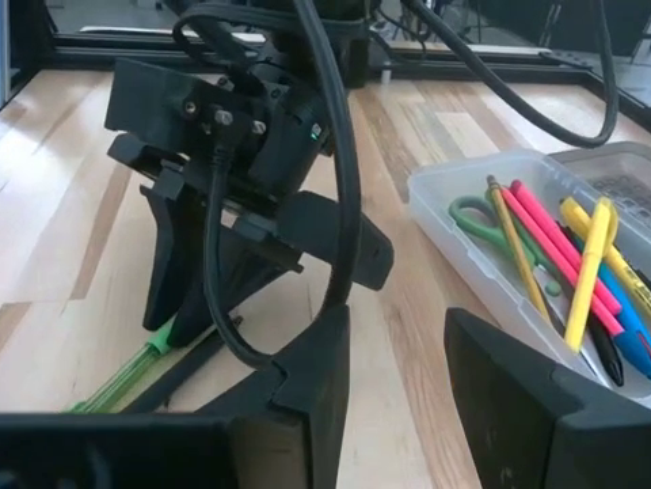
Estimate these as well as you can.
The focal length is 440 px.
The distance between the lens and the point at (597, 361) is 0.241 m.
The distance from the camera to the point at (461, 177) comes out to 0.350 m.
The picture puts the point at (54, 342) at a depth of 0.247 m.
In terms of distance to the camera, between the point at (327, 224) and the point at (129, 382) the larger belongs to the point at (129, 382).
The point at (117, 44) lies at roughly 0.582 m from the camera.
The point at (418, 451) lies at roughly 0.207 m from the camera.
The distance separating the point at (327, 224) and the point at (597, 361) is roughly 0.182 m.
